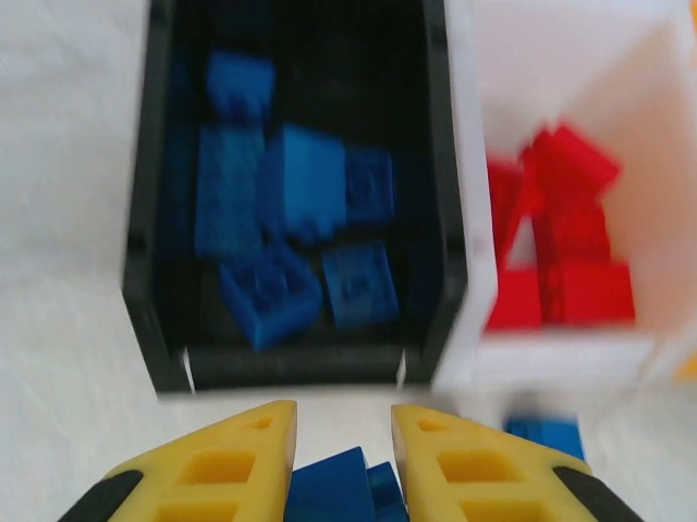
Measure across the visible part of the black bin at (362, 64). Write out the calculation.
Real size ≈ 11.9 cm
Edge pixels: (132, 195), (459, 195)
Size in the image = 459 - 132 = 327 px
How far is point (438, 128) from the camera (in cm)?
16.8
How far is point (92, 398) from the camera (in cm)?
20.3
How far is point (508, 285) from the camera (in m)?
0.205
